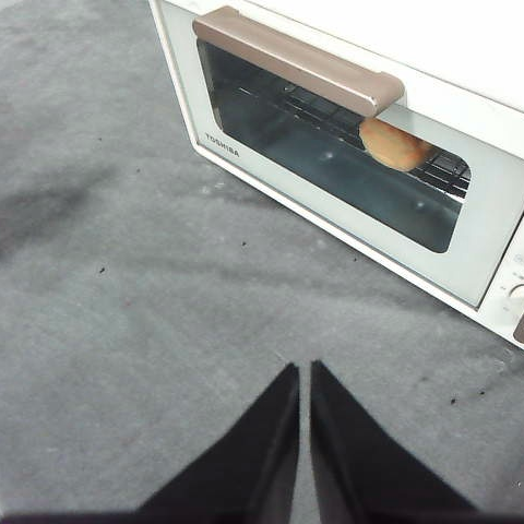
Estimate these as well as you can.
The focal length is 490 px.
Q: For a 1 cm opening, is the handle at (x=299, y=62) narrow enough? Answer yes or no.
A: No
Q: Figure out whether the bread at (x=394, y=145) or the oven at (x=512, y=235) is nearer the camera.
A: Looks like the oven.
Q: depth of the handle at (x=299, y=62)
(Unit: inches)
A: About 10.4 in from the camera.
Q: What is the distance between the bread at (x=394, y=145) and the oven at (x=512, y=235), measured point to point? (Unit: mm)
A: Around 96 mm, point to point.
